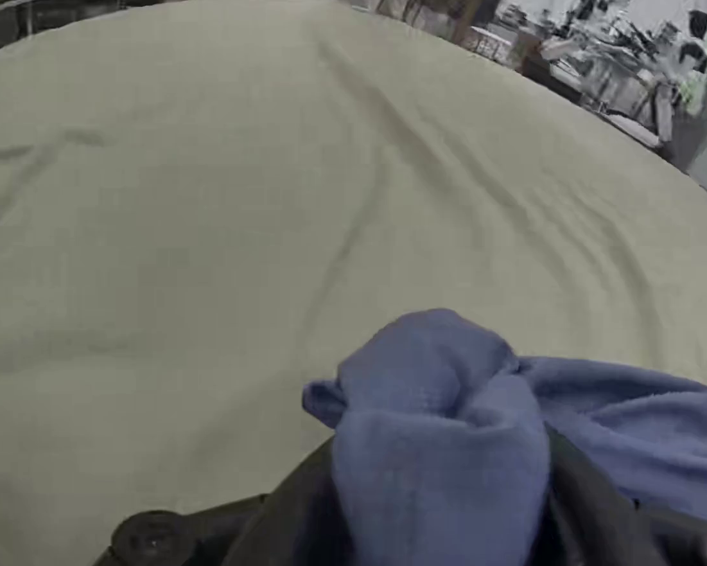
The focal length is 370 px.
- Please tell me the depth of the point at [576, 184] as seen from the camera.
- 14.5 inches
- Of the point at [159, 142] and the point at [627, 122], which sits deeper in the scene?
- the point at [627, 122]
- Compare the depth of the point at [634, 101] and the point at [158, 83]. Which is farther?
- the point at [634, 101]
